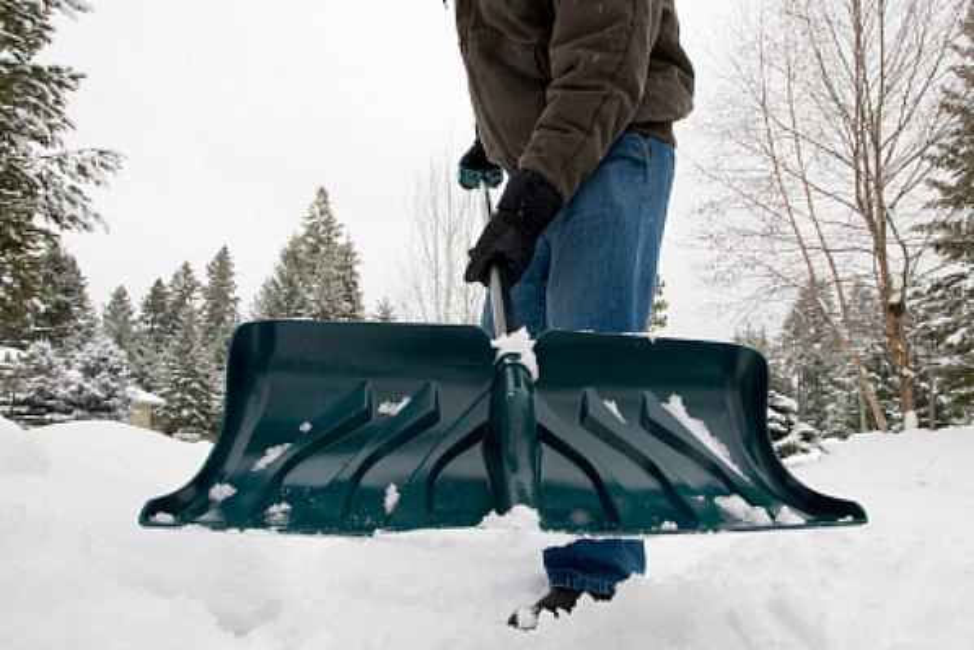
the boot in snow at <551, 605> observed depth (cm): 129.2
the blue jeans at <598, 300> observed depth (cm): 136.7
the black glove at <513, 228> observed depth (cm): 126.9
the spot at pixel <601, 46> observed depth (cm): 128.0
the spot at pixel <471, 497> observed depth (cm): 107.1
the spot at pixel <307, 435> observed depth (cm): 111.1
